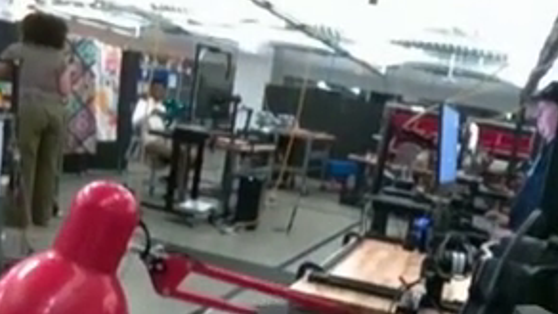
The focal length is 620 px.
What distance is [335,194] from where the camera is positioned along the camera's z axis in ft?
20.316

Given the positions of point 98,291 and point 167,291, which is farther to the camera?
point 167,291

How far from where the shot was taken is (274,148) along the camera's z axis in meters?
6.156

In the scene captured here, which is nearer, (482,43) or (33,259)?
(33,259)

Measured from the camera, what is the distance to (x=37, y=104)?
476.7 cm

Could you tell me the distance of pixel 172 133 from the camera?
20.403 ft

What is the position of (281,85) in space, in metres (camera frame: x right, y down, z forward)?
(0.043, -0.674, 6.103)

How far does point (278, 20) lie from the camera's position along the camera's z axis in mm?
5994

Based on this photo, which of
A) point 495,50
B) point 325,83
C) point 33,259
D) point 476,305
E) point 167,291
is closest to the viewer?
point 476,305

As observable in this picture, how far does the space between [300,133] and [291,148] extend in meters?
0.180

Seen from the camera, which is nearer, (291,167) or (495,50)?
(495,50)

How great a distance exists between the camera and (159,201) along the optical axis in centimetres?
647.6

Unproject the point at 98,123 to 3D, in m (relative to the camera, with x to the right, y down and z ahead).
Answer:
(-1.658, -0.291, 6.051)

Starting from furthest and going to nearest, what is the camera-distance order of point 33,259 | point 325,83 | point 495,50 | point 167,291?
point 325,83
point 495,50
point 167,291
point 33,259

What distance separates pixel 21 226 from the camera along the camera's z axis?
449.4cm

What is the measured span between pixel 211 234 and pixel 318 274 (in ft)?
12.865

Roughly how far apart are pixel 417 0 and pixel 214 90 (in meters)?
2.081

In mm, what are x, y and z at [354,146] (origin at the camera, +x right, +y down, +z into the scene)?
(739, -96, 6015)

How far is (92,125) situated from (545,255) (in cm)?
579.7

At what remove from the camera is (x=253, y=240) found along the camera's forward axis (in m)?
5.707

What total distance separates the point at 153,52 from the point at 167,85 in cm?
31.9

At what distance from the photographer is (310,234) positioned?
19.899 feet

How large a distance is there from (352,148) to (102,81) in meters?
2.405
